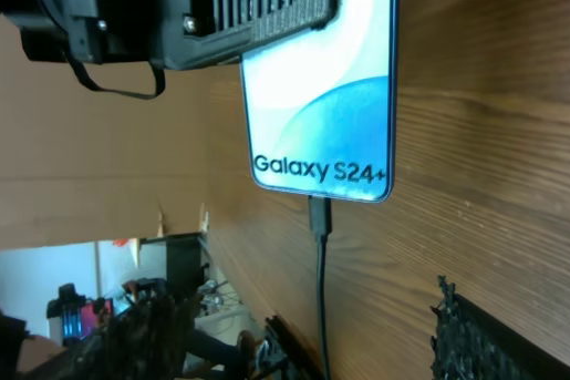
[INFO] hand move to the phone at pixel [320, 76]: right by 0.2 cm / up by 4.7 cm / forward by 8.4 cm
